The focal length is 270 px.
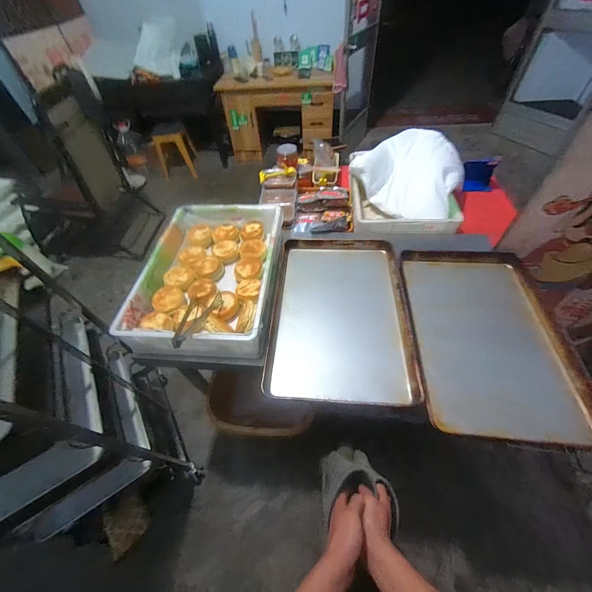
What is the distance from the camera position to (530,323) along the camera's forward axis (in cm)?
81.5

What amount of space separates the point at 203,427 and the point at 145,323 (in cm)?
83.1

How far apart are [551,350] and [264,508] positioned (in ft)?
4.352

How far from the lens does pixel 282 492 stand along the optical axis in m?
1.316

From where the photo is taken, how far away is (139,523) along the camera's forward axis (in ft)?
3.788

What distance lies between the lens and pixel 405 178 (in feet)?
3.998

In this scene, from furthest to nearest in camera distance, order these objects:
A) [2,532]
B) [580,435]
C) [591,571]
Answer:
[591,571] → [2,532] → [580,435]

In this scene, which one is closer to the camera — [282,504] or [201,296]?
[201,296]

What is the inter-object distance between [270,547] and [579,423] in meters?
1.265

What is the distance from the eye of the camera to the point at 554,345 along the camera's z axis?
769mm

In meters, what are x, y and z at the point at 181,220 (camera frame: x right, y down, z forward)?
(-0.435, -0.286, 1.032)

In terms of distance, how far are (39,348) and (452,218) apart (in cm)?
148.8

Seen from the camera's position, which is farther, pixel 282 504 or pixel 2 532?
pixel 282 504

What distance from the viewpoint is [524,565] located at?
3.882 feet

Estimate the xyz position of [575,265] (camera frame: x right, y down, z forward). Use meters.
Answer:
(1.016, -0.110, 0.992)

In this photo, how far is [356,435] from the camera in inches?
53.23

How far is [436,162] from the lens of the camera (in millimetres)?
1215

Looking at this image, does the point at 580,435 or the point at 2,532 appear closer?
the point at 580,435

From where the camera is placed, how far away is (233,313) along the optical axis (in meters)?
0.840

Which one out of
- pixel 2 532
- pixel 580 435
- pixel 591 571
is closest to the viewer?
pixel 580 435

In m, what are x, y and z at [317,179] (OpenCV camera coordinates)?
(0.111, -0.606, 1.422)

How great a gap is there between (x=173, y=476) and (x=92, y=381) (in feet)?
2.063

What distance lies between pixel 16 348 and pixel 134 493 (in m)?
0.838
